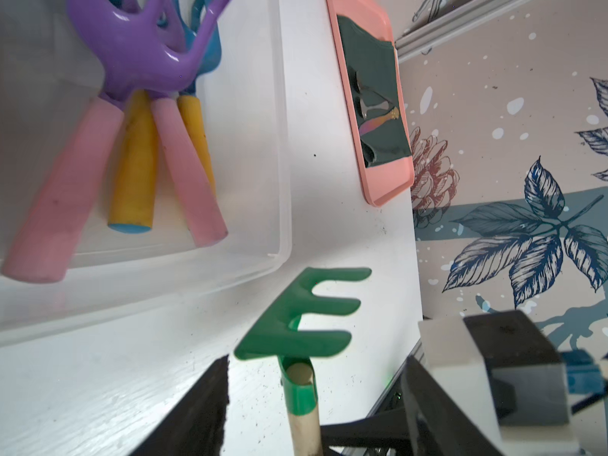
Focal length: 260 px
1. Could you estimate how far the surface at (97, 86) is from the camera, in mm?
roughly 184 mm
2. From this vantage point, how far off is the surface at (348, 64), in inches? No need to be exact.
roughly 17 in
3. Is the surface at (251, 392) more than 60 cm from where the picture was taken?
no
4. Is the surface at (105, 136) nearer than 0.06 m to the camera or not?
no
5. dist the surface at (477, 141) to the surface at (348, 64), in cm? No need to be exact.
roughly 40 cm
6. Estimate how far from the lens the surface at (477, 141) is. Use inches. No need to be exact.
roughly 24 in
